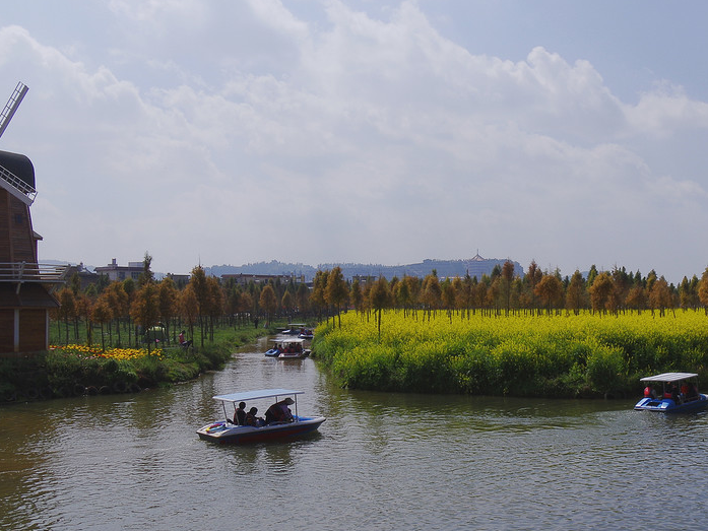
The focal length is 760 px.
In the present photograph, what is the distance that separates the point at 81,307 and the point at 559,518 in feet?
161

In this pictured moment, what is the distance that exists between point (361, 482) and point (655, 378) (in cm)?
1354

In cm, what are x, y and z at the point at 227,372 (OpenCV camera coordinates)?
(-817, 693, 4986)

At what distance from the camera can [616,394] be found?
32304mm

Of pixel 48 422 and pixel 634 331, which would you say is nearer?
pixel 48 422

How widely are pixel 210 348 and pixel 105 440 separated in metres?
27.3

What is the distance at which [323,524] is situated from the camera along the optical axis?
16.9 meters

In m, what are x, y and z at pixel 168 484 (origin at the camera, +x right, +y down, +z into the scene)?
(-4.92, 5.84, 20.60)

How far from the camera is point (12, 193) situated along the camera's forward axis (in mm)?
40749

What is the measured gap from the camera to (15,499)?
19531mm

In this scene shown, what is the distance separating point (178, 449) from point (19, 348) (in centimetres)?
1777

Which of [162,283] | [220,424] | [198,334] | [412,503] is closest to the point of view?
[412,503]

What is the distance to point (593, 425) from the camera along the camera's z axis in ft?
86.0

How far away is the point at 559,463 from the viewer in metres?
21.2

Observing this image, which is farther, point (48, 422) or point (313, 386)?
point (313, 386)

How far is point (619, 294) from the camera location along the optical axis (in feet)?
223

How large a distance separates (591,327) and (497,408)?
926 cm

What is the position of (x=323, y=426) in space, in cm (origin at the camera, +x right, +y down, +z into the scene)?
(-110, 603, 2842)

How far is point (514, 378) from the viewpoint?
34.2 m

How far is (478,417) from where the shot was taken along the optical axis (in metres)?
28.9

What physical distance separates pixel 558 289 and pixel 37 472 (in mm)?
42597

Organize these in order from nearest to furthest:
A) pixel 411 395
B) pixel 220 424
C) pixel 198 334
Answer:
1. pixel 220 424
2. pixel 411 395
3. pixel 198 334

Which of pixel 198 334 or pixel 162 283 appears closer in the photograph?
pixel 162 283
